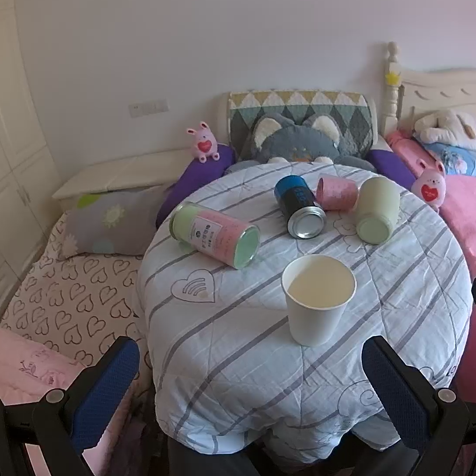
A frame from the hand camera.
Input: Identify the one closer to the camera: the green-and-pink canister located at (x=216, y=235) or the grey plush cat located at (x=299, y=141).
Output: green-and-pink canister
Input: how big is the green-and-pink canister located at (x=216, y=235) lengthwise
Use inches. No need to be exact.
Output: 6
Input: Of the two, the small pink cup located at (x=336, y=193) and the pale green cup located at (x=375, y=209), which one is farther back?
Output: small pink cup
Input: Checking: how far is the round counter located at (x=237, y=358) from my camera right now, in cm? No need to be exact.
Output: 29
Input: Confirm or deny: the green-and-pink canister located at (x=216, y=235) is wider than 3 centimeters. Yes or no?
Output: yes
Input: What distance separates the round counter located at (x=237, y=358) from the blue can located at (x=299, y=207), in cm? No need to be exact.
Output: 23
